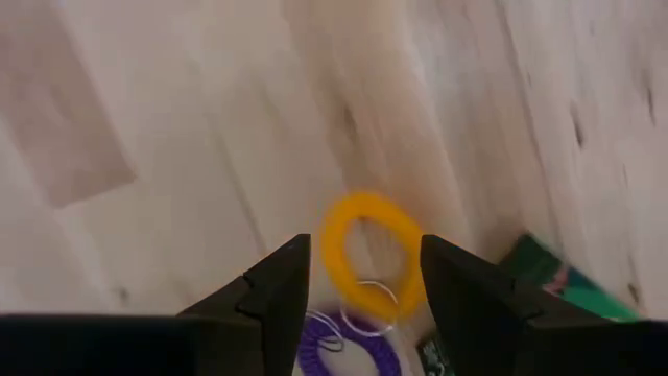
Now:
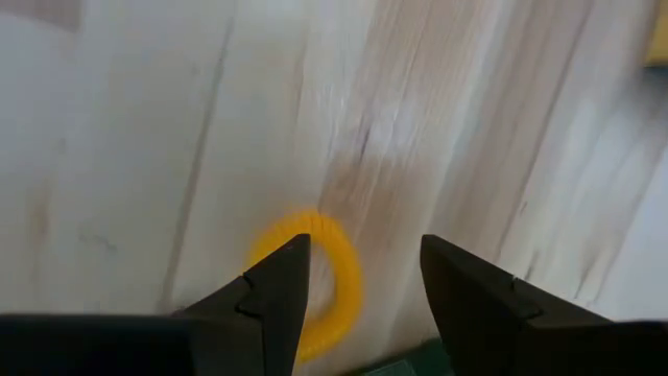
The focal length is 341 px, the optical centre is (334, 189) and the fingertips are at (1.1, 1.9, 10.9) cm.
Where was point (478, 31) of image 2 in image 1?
out of view
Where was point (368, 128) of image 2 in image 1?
[347, 107]
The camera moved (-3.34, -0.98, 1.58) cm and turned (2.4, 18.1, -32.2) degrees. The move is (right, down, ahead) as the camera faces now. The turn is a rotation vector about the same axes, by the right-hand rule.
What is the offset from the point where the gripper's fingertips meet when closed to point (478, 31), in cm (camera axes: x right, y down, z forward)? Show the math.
Match in image 1: out of view, so can't triangulate
Depth by eye ~ 11.9 cm
Right of the camera = (x - centre x) * depth / focal length = (478 - 334) * 11.9 / 341 = 5.0 cm
Down from the camera = (y - centre y) * depth / focal length = (31 - 189) * 11.9 / 341 = -5.5 cm
Offset = (right, down, depth) - fingertips = (5.0, -5.5, 11.9) - (1.1, 1.9, 10.9) = (3.9, -7.4, 1.0) cm
Is that point where the fingertips would close? no
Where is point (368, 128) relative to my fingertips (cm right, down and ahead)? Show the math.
Match in image 1: (347, 107)
Lens distortion: small
With the camera's turn undone = (347, 107) rotated by (-2.4, -18.1, 32.2) degrees = (282, 110)
Disparity in x = 282 - 368 = -86 px
Pixels from centre = 282 - 334 = -52 px
Depth = (focal length * move right - pixels from centre * move ahead) / disparity = (341 * (-3.34) - (-52) * 1.58) / (-86) = (-1138.94 - (-82.16)) / (-86) = -1056.78 / (-86) = 12.3 cm
Right of the camera = (x - centre x) * depth / focal length = (368 - 334) * 12.3 / 341 = 1.2 cm
Down from the camera = (y - centre y) * depth / focal length = (128 - 189) * 12.3 / 341 = -2.2 cm
Offset = (right, down, depth) - fingertips = (1.2, -2.2, 12.3) - (1.1, 1.9, 10.9) = (0.1, -4.1, 1.4) cm
Is that point where the fingertips would close? no
